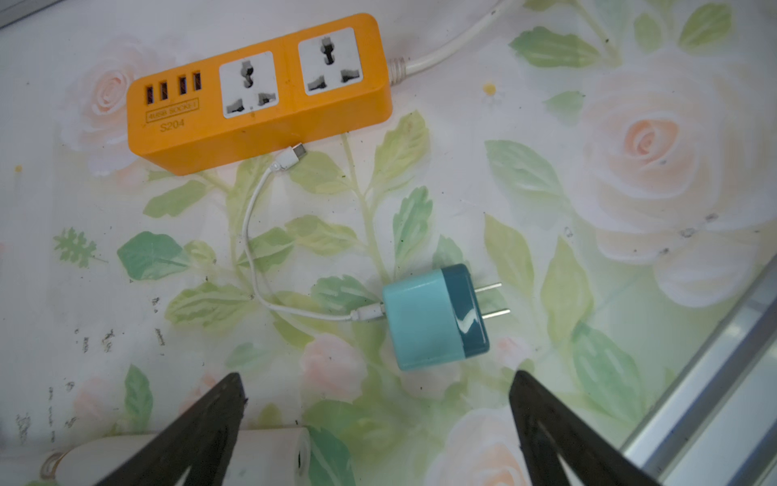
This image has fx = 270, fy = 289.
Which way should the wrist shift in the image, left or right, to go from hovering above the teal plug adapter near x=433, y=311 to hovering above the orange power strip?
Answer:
left
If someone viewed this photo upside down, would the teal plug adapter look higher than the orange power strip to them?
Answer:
yes
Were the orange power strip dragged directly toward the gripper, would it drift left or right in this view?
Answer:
right
